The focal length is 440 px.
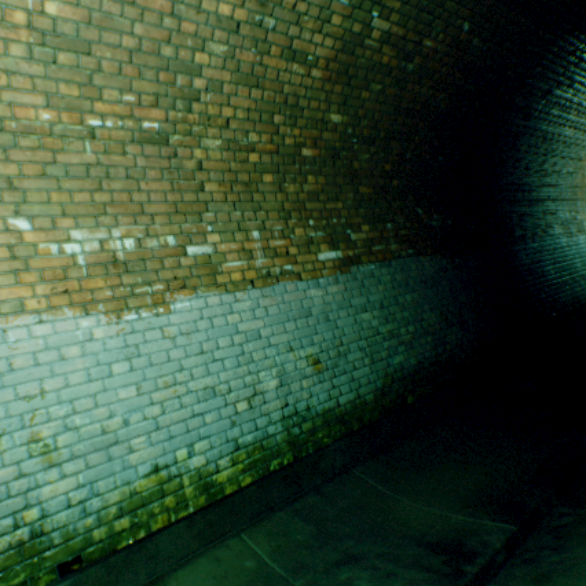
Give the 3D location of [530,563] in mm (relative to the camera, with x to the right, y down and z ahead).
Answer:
(1412, 1642, 2772)

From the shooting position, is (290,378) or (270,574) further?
(290,378)

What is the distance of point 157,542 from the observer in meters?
2.75

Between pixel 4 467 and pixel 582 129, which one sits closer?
pixel 4 467

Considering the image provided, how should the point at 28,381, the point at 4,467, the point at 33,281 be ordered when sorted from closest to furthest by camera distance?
1. the point at 4,467
2. the point at 28,381
3. the point at 33,281

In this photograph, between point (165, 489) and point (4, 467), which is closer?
point (4, 467)

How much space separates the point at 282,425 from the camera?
12.6 ft

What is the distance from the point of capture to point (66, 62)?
9.76 ft

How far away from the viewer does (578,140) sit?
1024 cm

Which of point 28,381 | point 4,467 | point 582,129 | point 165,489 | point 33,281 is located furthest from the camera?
point 582,129

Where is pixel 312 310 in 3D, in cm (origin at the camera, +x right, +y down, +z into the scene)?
(17, 19, 449)

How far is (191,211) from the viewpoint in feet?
12.4

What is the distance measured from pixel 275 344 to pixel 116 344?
59.0 inches

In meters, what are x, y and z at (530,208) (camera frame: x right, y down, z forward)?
(4.36, -1.55, 8.98)

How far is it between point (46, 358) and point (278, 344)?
2.01 metres

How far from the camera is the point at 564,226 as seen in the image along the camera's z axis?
33.0 ft

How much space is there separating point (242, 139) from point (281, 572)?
11.7ft

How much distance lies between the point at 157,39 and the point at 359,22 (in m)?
2.20

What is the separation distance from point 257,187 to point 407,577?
337 centimetres

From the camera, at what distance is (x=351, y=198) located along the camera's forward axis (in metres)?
5.33

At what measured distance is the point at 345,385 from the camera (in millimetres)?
4492

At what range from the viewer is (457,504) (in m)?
3.46

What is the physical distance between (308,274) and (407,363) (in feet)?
5.50
